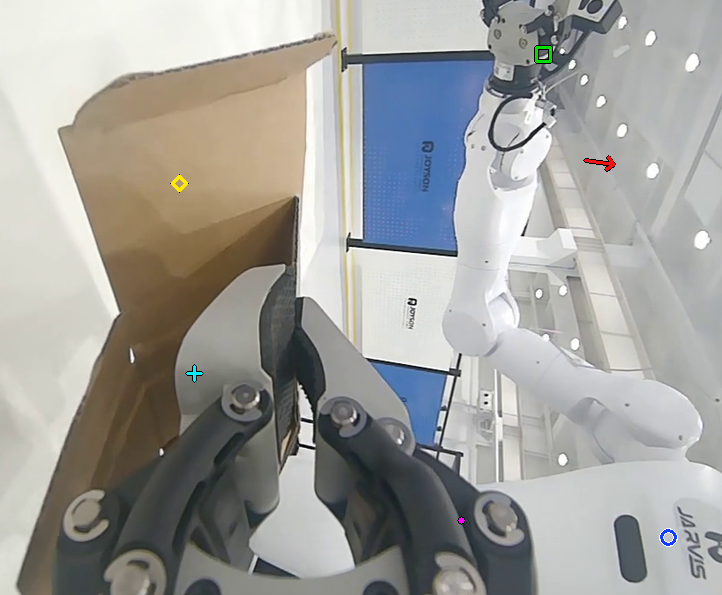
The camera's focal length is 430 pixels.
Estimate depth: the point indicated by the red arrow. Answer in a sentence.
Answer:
Judging by eye, the point indicated by the red arrow is 6699mm from the camera.
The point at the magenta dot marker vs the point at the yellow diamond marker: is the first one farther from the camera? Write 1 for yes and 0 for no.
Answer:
0
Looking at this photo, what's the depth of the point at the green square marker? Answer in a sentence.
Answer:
The point at the green square marker is at a depth of 514mm.
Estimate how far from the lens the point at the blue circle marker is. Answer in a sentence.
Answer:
Seen from the camera, the point at the blue circle marker lies at a depth of 431mm.
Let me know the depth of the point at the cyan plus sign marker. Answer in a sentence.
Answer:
From the lens, the point at the cyan plus sign marker is about 90mm away.
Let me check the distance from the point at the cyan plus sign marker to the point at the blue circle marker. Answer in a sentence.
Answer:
The point at the cyan plus sign marker and the point at the blue circle marker sit about 525mm from each other.
